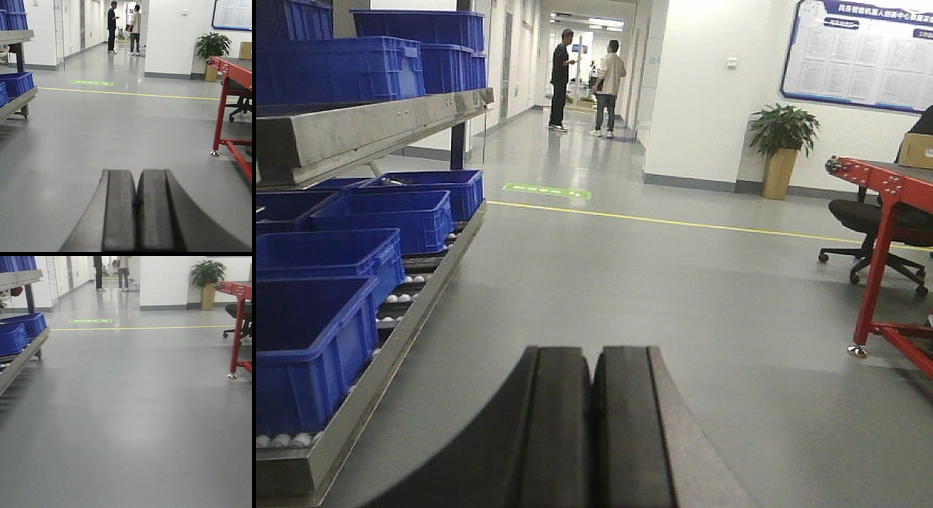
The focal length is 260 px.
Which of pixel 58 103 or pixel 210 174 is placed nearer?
pixel 210 174

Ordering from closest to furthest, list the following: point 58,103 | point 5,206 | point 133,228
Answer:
point 133,228 → point 5,206 → point 58,103

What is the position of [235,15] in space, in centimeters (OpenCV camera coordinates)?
(206.6, -208.0, 478.5)

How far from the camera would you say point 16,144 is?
7.272ft

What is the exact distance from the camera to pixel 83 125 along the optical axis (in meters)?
2.64

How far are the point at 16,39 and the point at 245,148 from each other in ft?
6.88

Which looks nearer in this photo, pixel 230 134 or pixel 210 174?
pixel 210 174

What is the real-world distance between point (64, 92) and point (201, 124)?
79.49 inches

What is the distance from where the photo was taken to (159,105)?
11.065 feet

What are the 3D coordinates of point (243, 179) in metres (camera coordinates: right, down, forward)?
(0.824, 0.378, 1.810)

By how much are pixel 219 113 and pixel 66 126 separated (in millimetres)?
1448

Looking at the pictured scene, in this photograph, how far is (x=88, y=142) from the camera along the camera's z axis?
2.29 meters

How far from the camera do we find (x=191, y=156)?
6.923 feet

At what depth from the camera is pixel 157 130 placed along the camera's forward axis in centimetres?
258.2

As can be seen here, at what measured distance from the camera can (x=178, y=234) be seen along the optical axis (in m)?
0.08

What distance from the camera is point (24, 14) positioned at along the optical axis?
2.29 m

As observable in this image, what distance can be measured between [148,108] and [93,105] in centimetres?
68.4

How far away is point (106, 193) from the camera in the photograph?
97mm

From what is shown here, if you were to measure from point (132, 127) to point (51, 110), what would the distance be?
3.344 ft

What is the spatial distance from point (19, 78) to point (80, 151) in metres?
0.84

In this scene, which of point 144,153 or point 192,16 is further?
point 192,16

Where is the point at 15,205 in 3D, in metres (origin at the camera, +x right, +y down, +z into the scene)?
(-0.621, 0.448, 1.513)

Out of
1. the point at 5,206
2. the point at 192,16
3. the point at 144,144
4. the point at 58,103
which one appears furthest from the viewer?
the point at 192,16
